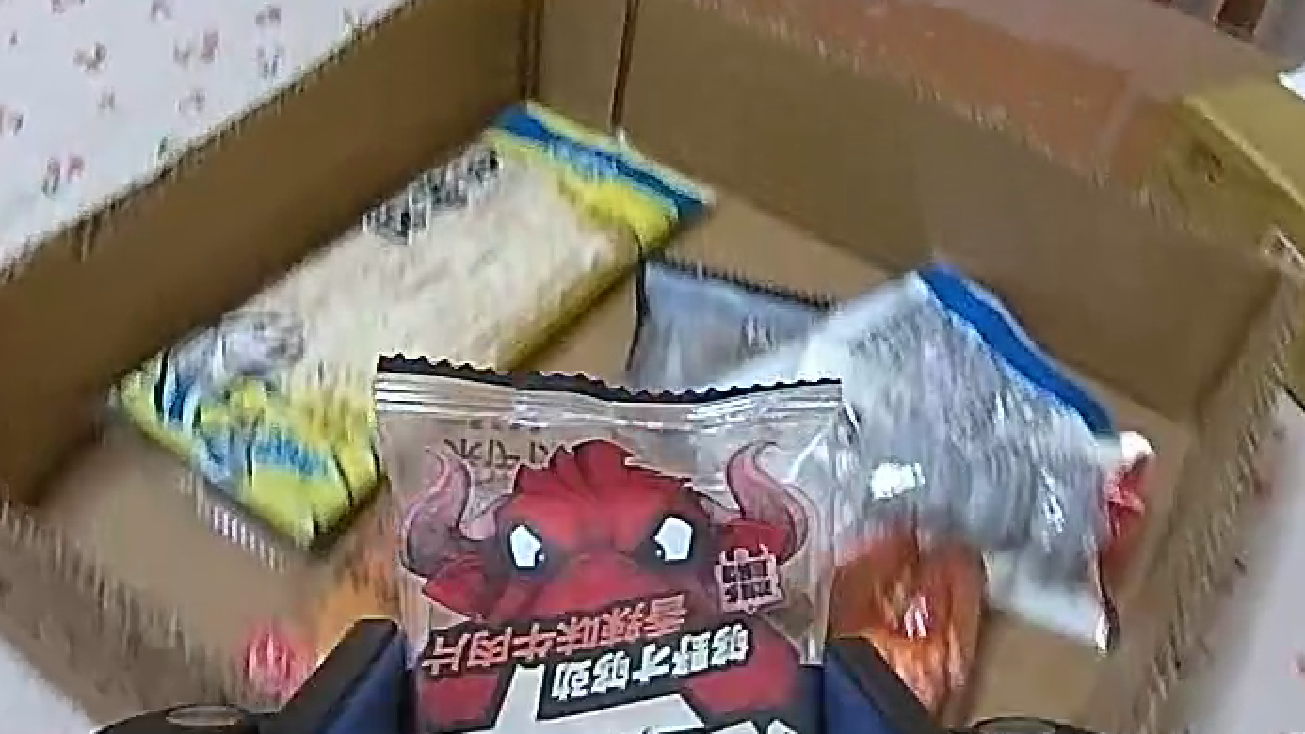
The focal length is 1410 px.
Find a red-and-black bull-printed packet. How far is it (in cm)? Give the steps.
Pixel: (607, 663)
Edges: (412, 698), (820, 710)
Size in the image = sqrt((820 - 412)^2 + (710 - 698)^2) = 408 px
Physical size ≈ 3.9 cm
Depth = focal length * physical size / size in the image = 1410 * 3.9 / 408 = 13.5 cm
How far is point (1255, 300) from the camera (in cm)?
35.5
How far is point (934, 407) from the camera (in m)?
0.353
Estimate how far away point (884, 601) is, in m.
0.300
